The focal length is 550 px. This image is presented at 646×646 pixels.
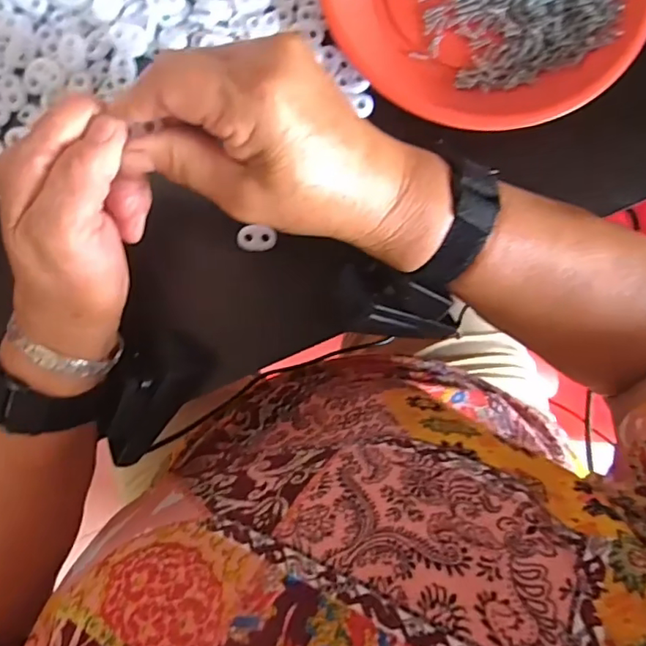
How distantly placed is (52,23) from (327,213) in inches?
9.22

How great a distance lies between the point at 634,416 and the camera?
27.8 centimetres

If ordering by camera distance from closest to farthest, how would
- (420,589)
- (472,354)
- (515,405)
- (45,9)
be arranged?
(420,589) < (45,9) < (515,405) < (472,354)

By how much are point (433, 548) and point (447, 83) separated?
10.15 inches

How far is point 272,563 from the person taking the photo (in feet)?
0.772

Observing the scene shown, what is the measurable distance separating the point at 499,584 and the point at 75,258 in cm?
20.0

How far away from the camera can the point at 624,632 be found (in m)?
0.193

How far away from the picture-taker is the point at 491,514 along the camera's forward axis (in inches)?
9.01

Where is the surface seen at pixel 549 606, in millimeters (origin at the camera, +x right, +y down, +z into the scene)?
(73, 91, 194)

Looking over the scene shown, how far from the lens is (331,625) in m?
0.212

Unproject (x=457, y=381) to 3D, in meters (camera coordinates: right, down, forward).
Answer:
(0.100, 0.043, 0.432)

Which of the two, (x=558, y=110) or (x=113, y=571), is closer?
(x=113, y=571)

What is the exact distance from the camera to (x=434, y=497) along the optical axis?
0.781ft

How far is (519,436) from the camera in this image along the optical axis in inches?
15.97

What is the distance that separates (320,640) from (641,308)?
210 millimetres

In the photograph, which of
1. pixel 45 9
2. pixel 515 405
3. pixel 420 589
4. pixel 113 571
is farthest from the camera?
pixel 515 405

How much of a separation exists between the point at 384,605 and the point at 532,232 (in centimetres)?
17.5

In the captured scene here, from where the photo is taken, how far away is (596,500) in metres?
0.244

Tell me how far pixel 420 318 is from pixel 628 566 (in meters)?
0.132

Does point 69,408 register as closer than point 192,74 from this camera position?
No

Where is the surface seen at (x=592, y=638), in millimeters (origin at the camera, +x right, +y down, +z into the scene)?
(80, 93, 181)

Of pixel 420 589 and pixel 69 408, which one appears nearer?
pixel 420 589

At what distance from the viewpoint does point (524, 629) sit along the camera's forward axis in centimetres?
19.4
